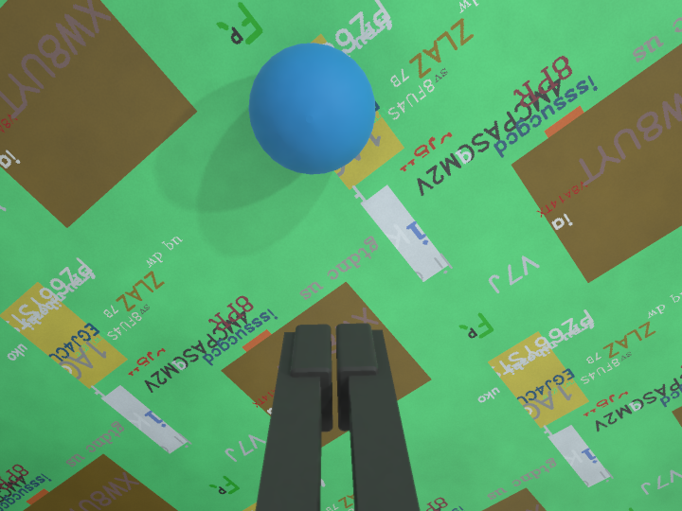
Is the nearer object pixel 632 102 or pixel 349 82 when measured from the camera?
pixel 349 82

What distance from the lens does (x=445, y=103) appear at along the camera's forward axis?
20.8 cm

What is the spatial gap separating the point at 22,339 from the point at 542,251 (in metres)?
0.272

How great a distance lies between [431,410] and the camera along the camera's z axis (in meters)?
0.274

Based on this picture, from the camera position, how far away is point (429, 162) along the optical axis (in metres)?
0.218

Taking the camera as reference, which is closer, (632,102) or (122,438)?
(632,102)

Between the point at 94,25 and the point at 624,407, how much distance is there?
1.079ft

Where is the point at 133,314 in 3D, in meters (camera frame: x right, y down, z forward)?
(-0.107, 0.031, 0.247)

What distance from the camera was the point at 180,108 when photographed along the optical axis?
0.681 ft

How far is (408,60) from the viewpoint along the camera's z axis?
201mm

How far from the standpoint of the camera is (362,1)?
19.2 cm

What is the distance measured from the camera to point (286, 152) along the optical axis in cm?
17.3

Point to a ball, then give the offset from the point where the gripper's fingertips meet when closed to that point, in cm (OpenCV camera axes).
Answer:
(312,108), offset (-0.8, -7.0, 6.5)

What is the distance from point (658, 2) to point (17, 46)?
0.861ft

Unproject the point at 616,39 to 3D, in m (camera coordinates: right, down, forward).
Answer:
(0.114, -0.090, 0.199)

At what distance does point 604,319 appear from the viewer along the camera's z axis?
9.90 inches

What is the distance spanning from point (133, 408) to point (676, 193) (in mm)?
302

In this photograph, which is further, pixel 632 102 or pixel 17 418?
pixel 17 418
